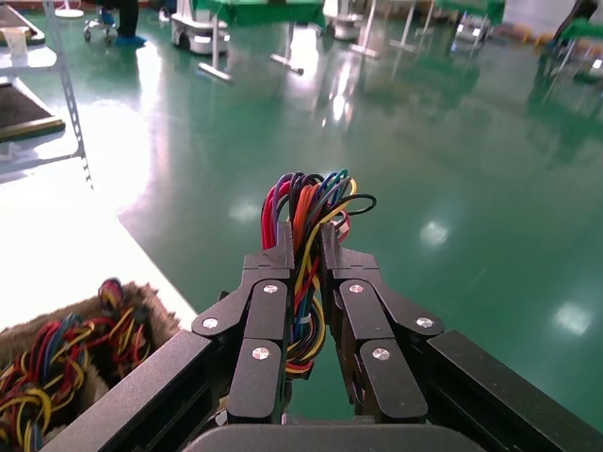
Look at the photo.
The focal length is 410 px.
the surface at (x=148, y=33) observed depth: 472 cm
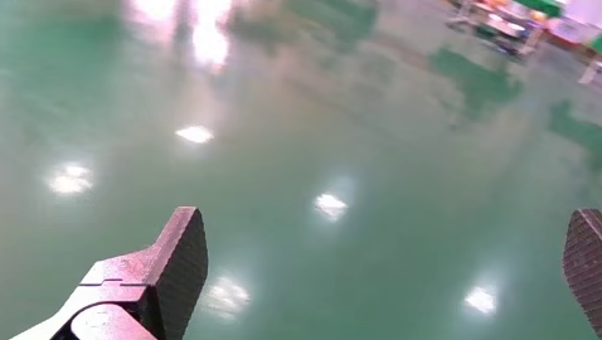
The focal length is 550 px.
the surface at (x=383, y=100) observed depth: 355 cm
